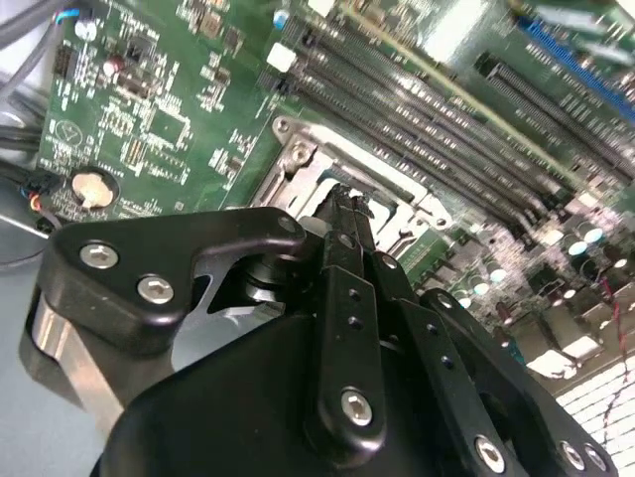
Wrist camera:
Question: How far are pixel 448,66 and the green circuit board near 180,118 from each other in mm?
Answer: about 119 mm

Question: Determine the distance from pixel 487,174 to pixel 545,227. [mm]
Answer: about 37 mm

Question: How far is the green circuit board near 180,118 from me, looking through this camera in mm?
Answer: about 179 mm

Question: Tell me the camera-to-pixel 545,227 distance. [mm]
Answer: about 186 mm

